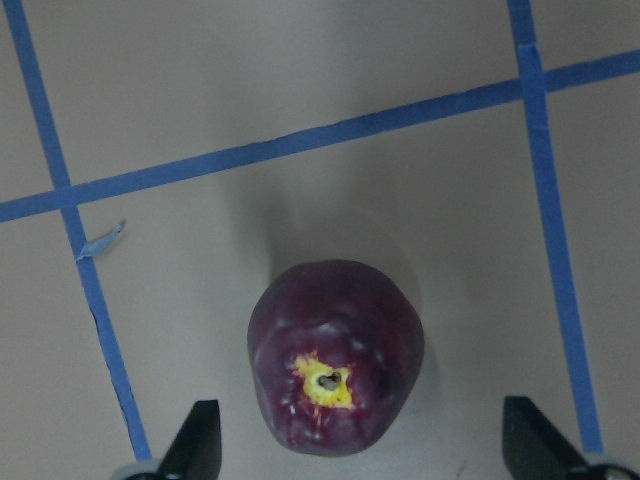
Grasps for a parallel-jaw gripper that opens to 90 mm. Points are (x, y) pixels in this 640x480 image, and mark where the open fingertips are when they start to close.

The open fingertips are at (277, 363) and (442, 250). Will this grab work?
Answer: No

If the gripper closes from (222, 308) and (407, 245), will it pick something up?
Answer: No

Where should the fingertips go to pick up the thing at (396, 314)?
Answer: [[232, 337], [434, 358]]

